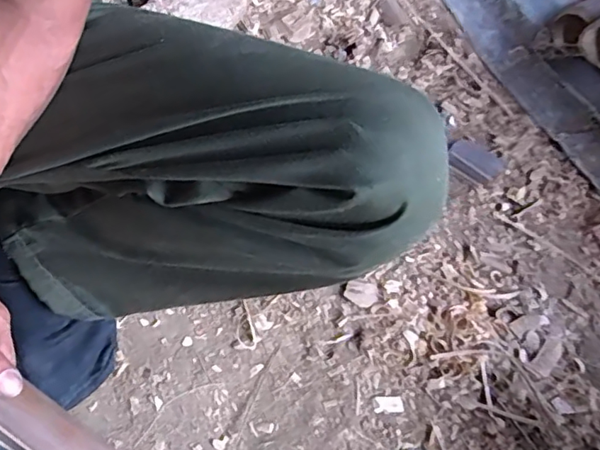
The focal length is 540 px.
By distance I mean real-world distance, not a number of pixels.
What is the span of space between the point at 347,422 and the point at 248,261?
26.9cm

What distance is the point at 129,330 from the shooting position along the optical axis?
0.540 m

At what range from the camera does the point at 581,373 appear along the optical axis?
0.597 m

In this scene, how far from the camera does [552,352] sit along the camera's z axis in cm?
60.6

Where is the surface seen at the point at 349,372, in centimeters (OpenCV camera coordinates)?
(4.4, 14.5, 56.8)

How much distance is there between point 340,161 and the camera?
10.77 inches

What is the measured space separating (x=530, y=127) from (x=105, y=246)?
53.1 cm

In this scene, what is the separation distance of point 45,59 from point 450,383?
478 mm

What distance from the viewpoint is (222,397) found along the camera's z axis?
1.757 feet

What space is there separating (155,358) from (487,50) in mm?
571

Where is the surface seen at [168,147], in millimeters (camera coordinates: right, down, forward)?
(-78, -46, 310)

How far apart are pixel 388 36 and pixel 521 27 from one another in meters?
0.162

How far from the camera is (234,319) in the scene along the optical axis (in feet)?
1.857

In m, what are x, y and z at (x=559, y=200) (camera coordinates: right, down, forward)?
(0.281, -0.030, 0.669)

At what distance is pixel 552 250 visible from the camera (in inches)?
25.65

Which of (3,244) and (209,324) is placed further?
(209,324)

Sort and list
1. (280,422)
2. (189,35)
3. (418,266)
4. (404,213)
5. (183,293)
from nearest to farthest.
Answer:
1. (404,213)
2. (189,35)
3. (183,293)
4. (280,422)
5. (418,266)

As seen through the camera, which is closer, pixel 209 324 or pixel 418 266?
pixel 209 324

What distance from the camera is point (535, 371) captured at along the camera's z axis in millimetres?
592

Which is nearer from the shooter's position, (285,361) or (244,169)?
(244,169)

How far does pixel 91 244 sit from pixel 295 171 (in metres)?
0.196

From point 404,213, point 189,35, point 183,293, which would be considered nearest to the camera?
point 404,213

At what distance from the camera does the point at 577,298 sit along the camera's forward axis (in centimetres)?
63.4
